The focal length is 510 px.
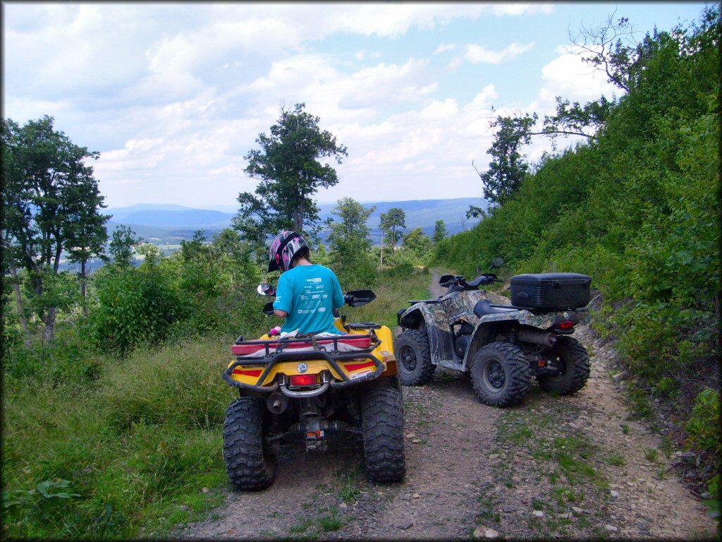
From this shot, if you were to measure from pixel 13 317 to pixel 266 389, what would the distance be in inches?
448

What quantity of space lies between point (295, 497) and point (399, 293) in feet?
41.7

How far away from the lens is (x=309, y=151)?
1037 inches

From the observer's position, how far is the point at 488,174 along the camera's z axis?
102ft

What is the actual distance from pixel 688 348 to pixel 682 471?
1345mm

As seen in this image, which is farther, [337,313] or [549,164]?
[549,164]

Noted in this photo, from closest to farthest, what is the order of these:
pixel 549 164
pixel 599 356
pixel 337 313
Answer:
pixel 337 313
pixel 599 356
pixel 549 164

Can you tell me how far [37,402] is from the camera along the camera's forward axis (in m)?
6.27

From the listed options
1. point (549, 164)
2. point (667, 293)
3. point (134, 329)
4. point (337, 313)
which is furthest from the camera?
point (549, 164)

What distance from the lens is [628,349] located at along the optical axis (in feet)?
18.6

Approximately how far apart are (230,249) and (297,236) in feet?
76.6

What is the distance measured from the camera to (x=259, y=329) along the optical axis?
9594 millimetres

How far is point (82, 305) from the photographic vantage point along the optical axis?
12.0 m

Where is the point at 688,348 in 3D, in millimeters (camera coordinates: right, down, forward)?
(3106, 739, 4820)

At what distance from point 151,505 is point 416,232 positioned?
56046 millimetres

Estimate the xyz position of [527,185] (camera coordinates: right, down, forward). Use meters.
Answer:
(7.60, -3.87, 23.17)

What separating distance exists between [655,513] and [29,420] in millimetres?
6024

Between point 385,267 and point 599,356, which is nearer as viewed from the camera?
point 599,356

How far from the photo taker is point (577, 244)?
1392cm

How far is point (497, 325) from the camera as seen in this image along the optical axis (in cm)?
602

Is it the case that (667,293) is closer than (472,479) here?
No

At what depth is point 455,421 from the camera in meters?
5.32

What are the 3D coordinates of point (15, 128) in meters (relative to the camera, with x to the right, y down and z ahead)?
(-16.16, -6.67, 23.75)
